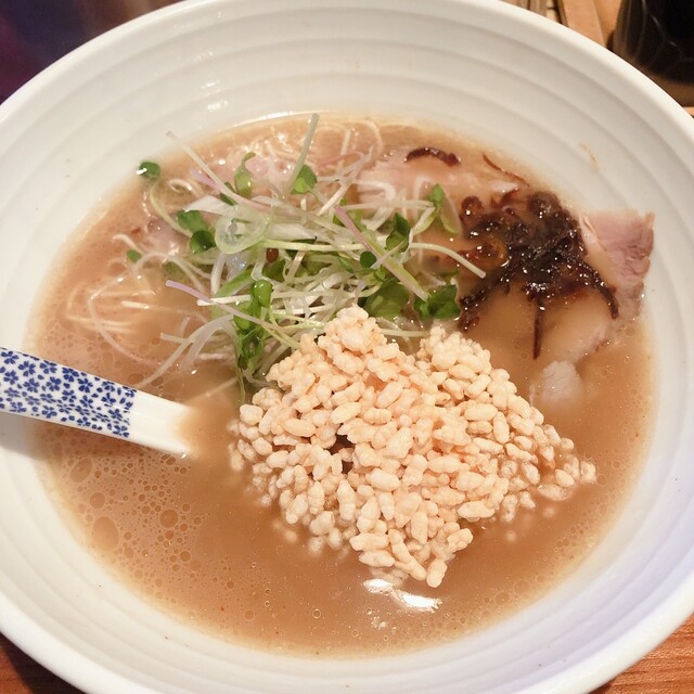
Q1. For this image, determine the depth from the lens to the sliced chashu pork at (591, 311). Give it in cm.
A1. 25.1cm

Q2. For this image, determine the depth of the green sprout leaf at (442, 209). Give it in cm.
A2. 27.3cm

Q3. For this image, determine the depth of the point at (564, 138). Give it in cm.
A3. 26.7cm

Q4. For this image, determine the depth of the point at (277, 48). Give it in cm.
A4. 27.7cm

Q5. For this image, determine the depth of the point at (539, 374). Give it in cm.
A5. 24.8cm

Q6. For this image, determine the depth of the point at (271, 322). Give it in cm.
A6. 24.0cm

